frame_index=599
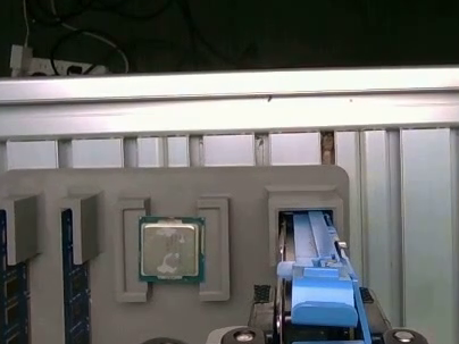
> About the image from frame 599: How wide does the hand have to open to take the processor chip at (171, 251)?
~3.7cm
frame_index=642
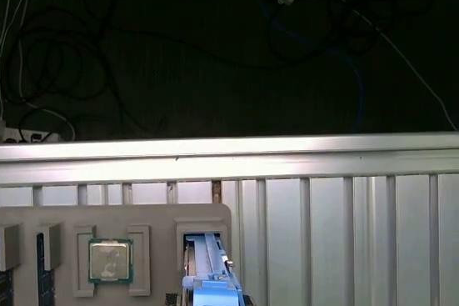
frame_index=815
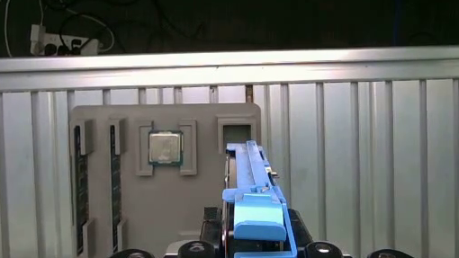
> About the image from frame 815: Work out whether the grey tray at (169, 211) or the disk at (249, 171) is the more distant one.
The grey tray
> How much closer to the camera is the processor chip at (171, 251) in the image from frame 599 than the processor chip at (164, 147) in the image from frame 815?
12.6cm
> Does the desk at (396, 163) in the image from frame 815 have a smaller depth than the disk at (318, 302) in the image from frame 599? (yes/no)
No
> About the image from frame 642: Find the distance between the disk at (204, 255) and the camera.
~19.8cm
